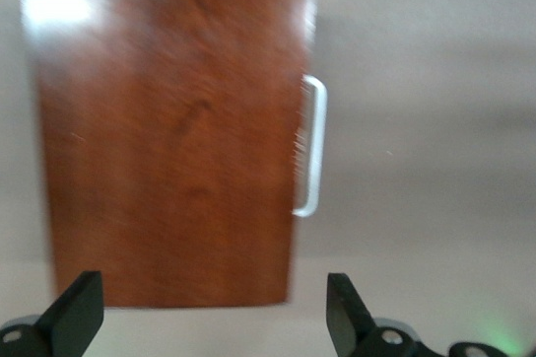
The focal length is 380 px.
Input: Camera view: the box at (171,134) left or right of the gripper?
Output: Left
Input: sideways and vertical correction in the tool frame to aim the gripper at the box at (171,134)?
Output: Left 2.1 in; up 2.3 in
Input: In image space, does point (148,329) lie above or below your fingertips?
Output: Below
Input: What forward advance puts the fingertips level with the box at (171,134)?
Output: 8.3 in
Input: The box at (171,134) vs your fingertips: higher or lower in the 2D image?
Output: Higher
